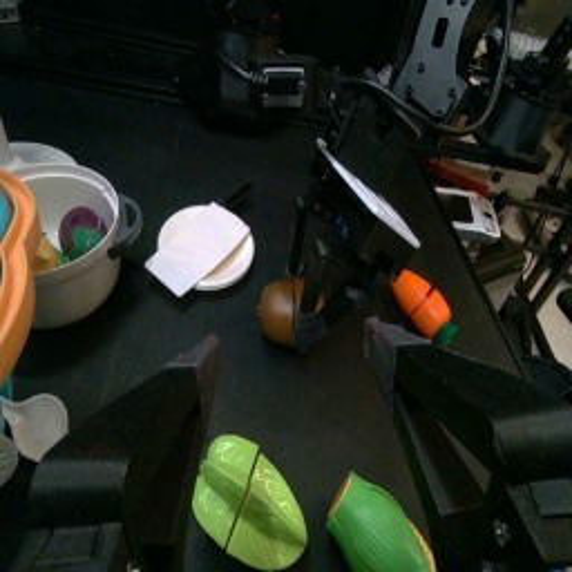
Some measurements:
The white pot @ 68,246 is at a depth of 292 mm.
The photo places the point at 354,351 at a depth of 323 mm.
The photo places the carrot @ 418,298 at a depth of 331 mm.
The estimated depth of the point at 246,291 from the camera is 339 mm.
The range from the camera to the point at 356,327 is 338 mm.
